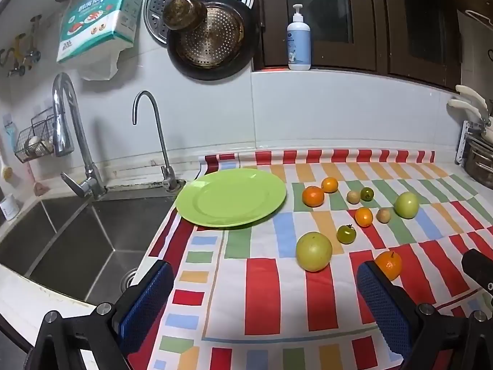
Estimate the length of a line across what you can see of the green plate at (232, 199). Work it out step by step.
Physical size: about 22.1 cm
Edges: (174, 204), (286, 191)
Size in pixels = sqrt((286 - 174)^2 + (204 - 191)^2) = 113 px
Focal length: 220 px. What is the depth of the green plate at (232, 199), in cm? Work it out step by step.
Distance from the camera = focal length * physical size / size in pixels = 220 * 22.1 / 113 = 43.0 cm
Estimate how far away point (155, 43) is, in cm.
42.4
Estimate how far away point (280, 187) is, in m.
0.45
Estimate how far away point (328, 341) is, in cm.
19.3
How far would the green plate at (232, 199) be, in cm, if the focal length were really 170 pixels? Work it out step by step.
Distance from the camera = focal length * physical size / size in pixels = 170 * 22.1 / 113 = 33.2 cm
